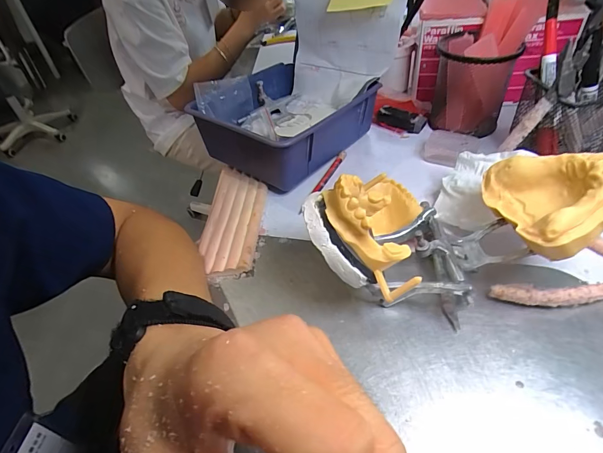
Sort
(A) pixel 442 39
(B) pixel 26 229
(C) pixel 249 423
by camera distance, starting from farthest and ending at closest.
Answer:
(A) pixel 442 39 → (B) pixel 26 229 → (C) pixel 249 423

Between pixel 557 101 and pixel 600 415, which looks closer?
pixel 600 415

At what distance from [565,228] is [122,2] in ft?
3.15

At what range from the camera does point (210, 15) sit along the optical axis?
1.03 meters

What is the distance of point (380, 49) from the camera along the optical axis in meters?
0.42

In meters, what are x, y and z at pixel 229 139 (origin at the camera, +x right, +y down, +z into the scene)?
(-0.075, -0.091, 0.382)

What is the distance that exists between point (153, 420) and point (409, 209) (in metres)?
0.27

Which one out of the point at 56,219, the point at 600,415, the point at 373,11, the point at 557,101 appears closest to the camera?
the point at 600,415

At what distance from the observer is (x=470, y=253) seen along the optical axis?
28.7cm

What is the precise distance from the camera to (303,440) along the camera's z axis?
8.5 centimetres

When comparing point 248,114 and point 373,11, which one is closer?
point 373,11

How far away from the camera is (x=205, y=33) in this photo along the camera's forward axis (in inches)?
40.69

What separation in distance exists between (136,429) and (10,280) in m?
0.18

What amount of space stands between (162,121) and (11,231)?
87.1cm

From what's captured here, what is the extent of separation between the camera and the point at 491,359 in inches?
9.76

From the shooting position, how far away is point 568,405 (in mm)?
223

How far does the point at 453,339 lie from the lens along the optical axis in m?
0.26

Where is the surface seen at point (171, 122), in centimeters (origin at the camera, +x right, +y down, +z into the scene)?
(-36.8, -29.4, 103.2)

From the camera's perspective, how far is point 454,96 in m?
0.43

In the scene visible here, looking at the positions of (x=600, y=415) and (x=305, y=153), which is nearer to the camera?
(x=600, y=415)

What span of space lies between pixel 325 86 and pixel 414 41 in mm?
151

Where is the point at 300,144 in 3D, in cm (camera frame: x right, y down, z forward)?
(-0.1, -7.9, 35.0)

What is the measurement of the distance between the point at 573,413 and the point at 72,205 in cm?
37.9
